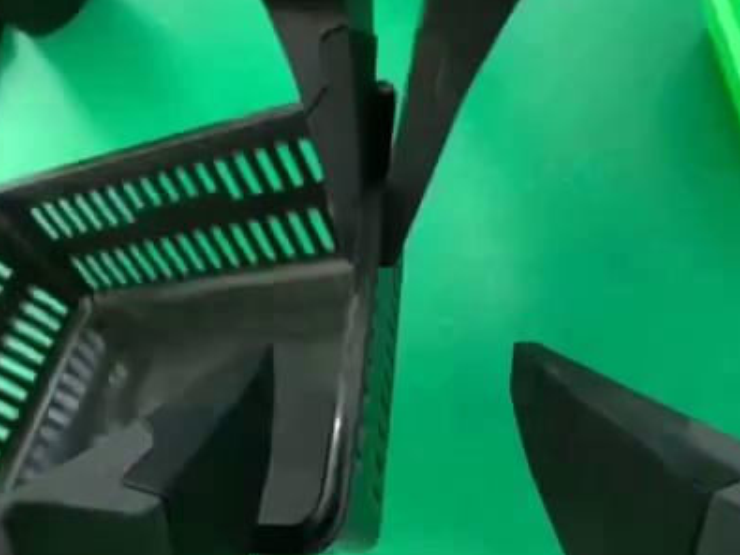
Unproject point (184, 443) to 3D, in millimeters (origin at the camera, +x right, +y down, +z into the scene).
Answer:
(-21, 18, 66)

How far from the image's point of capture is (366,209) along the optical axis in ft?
0.469

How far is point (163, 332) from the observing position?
0.713 feet

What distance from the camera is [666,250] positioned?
27.9 cm

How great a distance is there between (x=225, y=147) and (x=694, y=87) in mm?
245

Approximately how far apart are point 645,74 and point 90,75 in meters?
0.412

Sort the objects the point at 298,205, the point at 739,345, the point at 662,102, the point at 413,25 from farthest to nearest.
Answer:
the point at 413,25
the point at 662,102
the point at 739,345
the point at 298,205

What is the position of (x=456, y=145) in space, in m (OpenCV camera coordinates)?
(0.047, -0.073, 0.339)

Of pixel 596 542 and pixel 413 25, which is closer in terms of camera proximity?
pixel 596 542

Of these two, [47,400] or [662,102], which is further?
[662,102]

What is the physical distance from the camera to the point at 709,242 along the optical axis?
0.897ft

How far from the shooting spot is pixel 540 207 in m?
0.307

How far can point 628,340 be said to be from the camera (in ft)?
0.884

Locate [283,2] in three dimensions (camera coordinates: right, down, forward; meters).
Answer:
(-0.018, -0.056, 0.121)

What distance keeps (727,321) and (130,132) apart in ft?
1.291

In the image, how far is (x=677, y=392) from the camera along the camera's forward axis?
0.838ft

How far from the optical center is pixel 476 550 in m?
0.258

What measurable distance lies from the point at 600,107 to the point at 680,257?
91 mm

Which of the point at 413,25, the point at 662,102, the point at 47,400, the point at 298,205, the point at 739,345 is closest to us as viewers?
the point at 298,205

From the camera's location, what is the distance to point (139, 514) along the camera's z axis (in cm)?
5.1

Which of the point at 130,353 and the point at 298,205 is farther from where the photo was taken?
the point at 130,353

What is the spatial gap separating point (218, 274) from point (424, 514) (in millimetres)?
142

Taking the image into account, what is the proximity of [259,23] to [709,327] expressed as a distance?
35.0 cm
